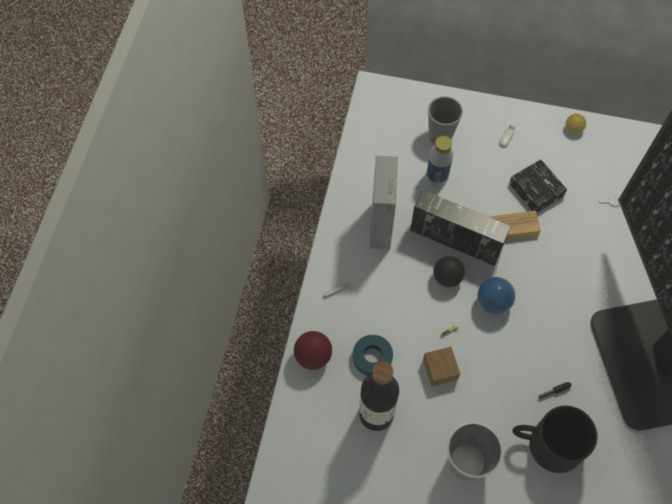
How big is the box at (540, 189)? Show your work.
Physical span: about 8.4 cm
Opposite edges: (523, 169), (551, 202)
Span in pixels = sqrt((551 - 523)^2 + (202 - 169)^2) = 43 px
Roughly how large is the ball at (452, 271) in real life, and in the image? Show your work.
Physical span: about 5.5 cm
Opposite edges: (433, 271), (464, 271)
Span in pixels = 464 - 433 = 31 px
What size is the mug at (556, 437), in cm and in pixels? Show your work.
Physical span: about 11.1 cm
Opposite edges: (533, 456), (586, 413)
Span in pixels = sqrt((586 - 533)^2 + (456 - 413)^2) = 68 px
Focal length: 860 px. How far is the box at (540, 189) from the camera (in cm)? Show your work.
Depth = focal length * physical span / span in pixels = 860 * 8.4 / 43 = 168.0 cm
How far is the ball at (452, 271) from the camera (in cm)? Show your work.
Depth = focal length * physical span / span in pixels = 860 * 5.5 / 31 = 152.6 cm
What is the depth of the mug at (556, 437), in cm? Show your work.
Depth = focal length * physical span / span in pixels = 860 * 11.1 / 68 = 140.4 cm
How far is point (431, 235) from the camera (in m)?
1.597
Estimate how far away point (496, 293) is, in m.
1.493
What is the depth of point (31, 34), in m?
2.648
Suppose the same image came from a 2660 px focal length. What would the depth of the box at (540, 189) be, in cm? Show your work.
Depth = focal length * physical span / span in pixels = 2660 * 8.4 / 43 = 519.6 cm
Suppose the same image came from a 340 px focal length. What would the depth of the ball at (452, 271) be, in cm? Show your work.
Depth = focal length * physical span / span in pixels = 340 * 5.5 / 31 = 60.3 cm
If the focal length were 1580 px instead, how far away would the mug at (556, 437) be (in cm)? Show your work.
Depth = focal length * physical span / span in pixels = 1580 * 11.1 / 68 = 257.9 cm
